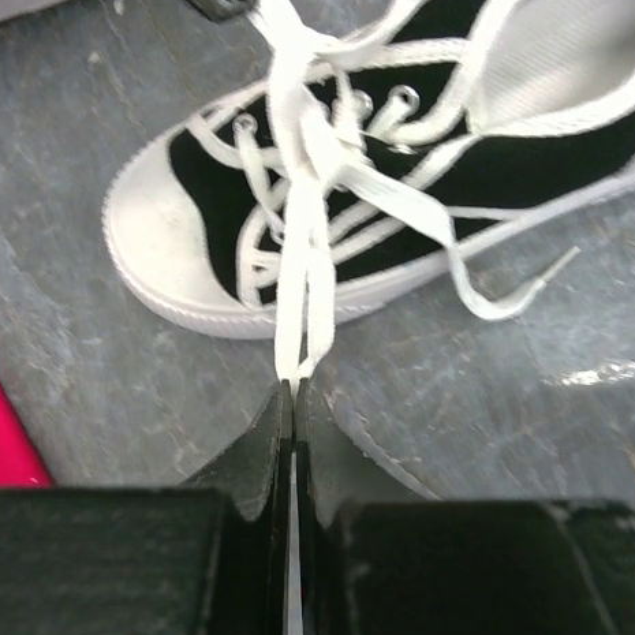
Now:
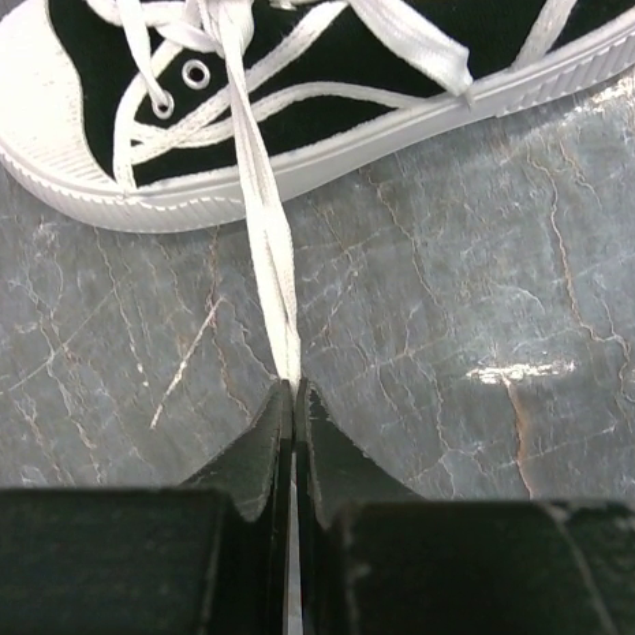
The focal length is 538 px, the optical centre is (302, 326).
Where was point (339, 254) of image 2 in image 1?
[448, 342]
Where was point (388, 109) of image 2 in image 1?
[497, 221]
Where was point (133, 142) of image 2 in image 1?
[255, 268]
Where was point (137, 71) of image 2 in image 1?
[256, 205]
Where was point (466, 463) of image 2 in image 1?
hidden
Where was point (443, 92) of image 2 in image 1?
[550, 200]
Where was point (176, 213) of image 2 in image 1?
hidden
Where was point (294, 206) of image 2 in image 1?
[401, 302]
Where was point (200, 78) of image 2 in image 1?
hidden
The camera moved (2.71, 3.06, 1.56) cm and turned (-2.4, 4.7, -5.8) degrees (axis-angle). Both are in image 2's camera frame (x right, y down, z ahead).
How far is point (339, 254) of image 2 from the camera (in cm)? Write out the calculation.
Same point in image 1: (448, 342)
Lens distortion: small
Without the rotation = (448, 342) rotated by (2.4, -4.7, 5.8) degrees = (400, 332)
Parallax in y = 332 - 254 = 78 px
Pixels from centre = 332 - 326 = 6 px
Depth = (focal length × move down - pixels from centre × move ahead) / parallax = (538 × 3.06 - 6 × 1.56) / 78 = (1646.28 - 9.36) / 78 = 1636.92 / 78 = 21.0 cm
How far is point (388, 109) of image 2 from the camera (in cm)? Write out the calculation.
Same point in image 1: (497, 221)
Lens distortion: small
Without the rotation = (497, 221) rotated by (2.4, -4.7, 5.8) degrees = (460, 218)
Parallax in y = 218 - 109 = 109 px
Pixels from centre = 218 - 326 = -108 px
Depth = (focal length × move down - pixels from centre × move ahead) / parallax = (538 × 3.06 - (-108) × 1.56) / 109 = (1646.28 - (-168.48)) / 109 = 1814.76 / 109 = 16.6 cm
